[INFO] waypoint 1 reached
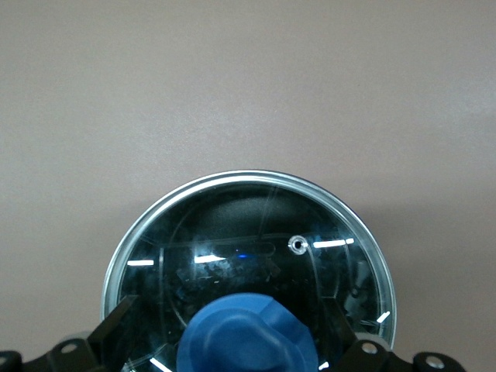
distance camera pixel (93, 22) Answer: It's roughly 0.252 meters from the lens.
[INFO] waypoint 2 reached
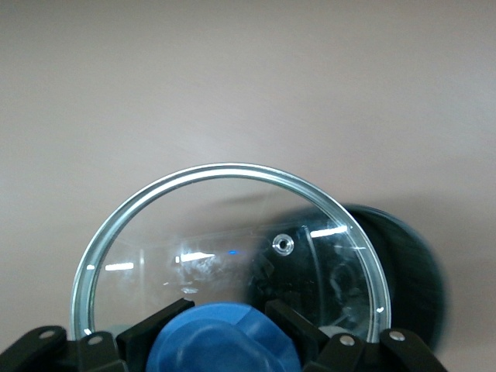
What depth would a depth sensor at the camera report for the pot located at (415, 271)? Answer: 0.290 meters or so.
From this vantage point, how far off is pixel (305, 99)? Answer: It's 0.316 meters away.
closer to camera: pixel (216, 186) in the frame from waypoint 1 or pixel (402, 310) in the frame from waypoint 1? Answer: Pixel (216, 186) in the frame from waypoint 1, I think.
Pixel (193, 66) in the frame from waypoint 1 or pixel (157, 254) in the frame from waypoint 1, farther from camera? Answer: Pixel (193, 66) in the frame from waypoint 1, it's more distant.
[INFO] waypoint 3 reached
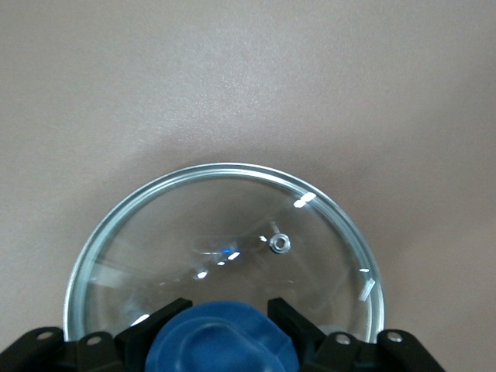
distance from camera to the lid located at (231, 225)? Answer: It's roughly 0.171 meters from the lens.
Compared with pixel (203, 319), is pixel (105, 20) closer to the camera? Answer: No
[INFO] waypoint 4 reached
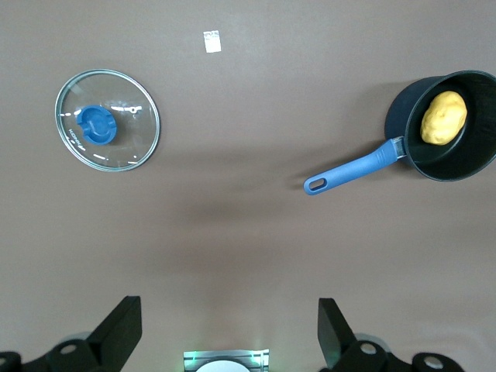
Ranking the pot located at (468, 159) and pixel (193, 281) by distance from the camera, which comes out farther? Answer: That's pixel (193, 281).
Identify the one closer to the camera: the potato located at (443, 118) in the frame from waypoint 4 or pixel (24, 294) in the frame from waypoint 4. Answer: The closer one is the potato located at (443, 118) in the frame from waypoint 4.
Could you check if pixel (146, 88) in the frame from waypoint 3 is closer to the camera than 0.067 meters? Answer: No
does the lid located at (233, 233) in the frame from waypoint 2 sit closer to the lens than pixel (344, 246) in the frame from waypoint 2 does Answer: No
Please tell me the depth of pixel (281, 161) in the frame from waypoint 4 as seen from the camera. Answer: About 0.547 meters.
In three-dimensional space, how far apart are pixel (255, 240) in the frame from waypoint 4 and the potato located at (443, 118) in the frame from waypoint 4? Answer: About 0.390 meters.
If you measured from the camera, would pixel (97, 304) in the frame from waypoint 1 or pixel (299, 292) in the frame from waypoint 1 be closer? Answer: The closer one is pixel (299, 292) in the frame from waypoint 1.
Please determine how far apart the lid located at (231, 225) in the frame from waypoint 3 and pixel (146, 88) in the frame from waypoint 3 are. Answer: Around 0.087 meters.
